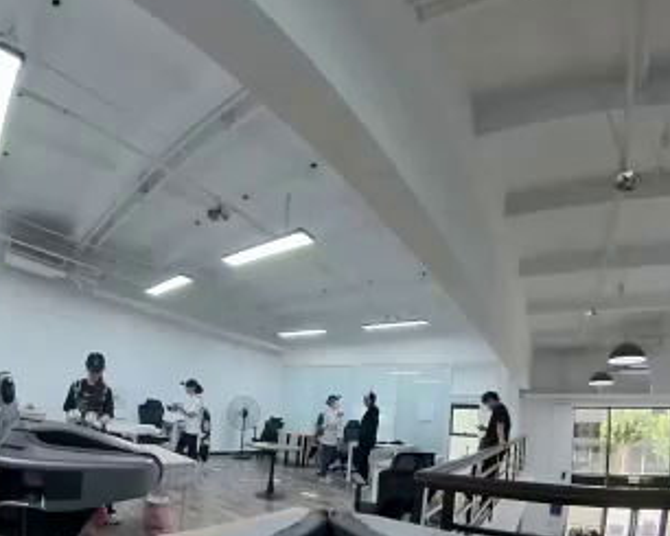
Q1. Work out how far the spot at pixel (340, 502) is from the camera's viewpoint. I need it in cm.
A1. 394.6 cm

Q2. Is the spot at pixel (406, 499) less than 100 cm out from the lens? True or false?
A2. false

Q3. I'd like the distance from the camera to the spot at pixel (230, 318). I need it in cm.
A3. 717.0 cm

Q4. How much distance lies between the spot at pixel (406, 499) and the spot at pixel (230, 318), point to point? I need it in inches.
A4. 234.3 in

